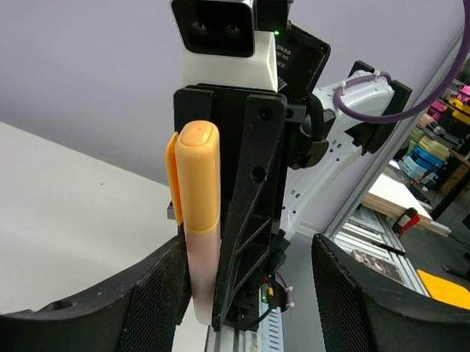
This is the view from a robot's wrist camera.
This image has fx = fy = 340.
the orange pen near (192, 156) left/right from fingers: 0.02 m left.
